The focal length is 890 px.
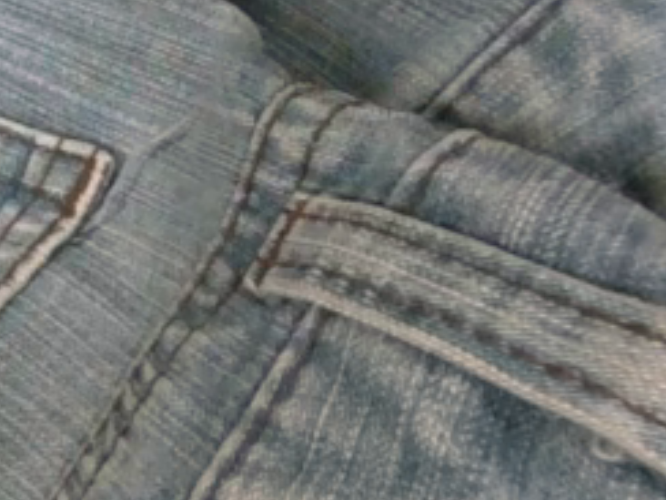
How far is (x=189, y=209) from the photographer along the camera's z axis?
12.7 cm

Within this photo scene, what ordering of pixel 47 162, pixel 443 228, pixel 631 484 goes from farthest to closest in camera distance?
pixel 47 162 > pixel 443 228 > pixel 631 484

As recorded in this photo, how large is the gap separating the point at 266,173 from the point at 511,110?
3.5 centimetres

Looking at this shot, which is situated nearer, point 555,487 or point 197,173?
point 555,487

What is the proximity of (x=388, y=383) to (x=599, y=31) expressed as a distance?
6.0cm

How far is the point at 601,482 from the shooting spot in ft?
0.308

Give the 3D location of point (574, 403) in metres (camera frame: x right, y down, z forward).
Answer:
(0.024, 0.016, 0.099)

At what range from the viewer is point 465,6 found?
0.142m

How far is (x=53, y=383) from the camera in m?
0.122

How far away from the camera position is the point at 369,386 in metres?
0.107

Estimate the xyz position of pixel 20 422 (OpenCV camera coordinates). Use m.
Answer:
(-0.045, 0.025, 0.121)

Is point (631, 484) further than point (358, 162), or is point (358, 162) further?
point (358, 162)

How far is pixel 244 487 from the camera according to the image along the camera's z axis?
0.339ft

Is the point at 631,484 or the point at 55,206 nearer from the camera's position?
the point at 631,484

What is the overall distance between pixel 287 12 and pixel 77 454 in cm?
7.9

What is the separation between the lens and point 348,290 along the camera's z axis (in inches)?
4.47

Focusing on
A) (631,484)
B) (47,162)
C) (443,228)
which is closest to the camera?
(631,484)

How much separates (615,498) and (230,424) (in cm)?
4.3

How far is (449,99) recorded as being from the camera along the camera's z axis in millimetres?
137

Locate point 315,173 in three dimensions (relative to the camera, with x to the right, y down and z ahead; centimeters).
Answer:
(-0.3, -1.0, 12.2)

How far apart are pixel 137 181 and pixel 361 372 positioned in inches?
1.82

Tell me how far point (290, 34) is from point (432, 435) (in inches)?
2.92

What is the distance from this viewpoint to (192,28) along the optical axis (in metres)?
0.135
